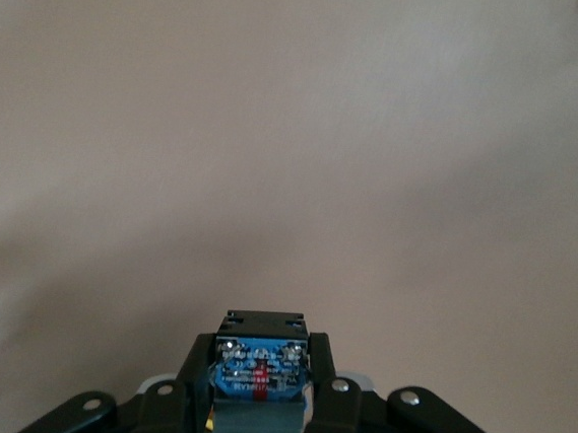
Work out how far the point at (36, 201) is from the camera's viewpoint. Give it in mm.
I'd say 348 millimetres.
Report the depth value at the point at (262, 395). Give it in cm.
Roughly 13.7 centimetres.
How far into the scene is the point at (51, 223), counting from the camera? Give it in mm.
The depth is 351 millimetres.
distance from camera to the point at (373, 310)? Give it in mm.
Its depth is about 364 millimetres.
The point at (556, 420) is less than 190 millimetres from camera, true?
no
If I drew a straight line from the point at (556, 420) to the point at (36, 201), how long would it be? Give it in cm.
Best guess: 52.8 centimetres.
